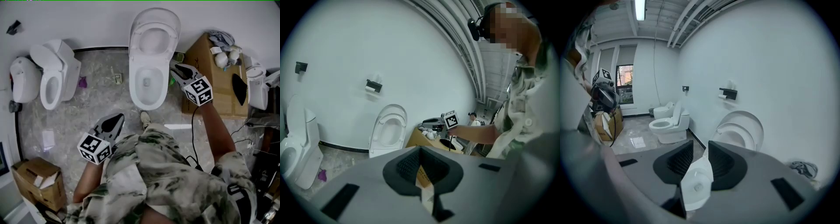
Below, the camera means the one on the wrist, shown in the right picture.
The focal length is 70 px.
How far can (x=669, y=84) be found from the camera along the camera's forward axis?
2.240 meters

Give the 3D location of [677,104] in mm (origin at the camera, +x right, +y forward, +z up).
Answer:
(-450, 1277, 106)

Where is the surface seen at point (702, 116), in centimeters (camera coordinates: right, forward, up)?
(4.0, 117.6, -13.1)

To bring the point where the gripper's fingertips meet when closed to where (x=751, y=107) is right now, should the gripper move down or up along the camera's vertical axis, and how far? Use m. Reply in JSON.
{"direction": "up", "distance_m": 0.070}

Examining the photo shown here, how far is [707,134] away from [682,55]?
2.308 m

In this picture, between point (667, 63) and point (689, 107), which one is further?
point (667, 63)

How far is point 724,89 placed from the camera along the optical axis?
2.162 ft

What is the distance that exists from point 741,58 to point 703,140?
140.2cm

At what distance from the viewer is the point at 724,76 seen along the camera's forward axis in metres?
0.742

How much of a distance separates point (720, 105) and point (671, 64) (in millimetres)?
2347

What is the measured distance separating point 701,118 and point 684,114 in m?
0.313

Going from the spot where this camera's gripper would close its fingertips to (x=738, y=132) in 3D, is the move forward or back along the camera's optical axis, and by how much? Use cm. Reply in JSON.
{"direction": "forward", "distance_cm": 32.9}

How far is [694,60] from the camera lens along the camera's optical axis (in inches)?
49.19

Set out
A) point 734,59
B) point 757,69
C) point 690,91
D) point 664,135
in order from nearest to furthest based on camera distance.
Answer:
point 757,69 → point 734,59 → point 664,135 → point 690,91

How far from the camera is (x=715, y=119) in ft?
3.063

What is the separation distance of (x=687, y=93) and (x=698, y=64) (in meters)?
0.730

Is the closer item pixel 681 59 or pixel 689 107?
pixel 689 107

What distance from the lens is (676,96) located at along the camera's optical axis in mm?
2315

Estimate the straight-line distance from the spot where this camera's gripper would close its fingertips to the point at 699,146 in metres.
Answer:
1.381

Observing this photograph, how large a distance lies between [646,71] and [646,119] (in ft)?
5.443

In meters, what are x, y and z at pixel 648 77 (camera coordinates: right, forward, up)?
(-1.791, 1.794, 1.081)

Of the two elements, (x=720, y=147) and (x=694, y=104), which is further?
(x=694, y=104)

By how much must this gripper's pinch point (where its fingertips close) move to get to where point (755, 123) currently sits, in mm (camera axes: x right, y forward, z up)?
(373, 254, -42)

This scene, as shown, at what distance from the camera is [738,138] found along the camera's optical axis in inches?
17.48

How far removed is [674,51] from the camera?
1895 mm

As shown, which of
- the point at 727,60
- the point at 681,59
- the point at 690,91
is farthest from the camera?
the point at 681,59

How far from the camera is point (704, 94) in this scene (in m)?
1.099
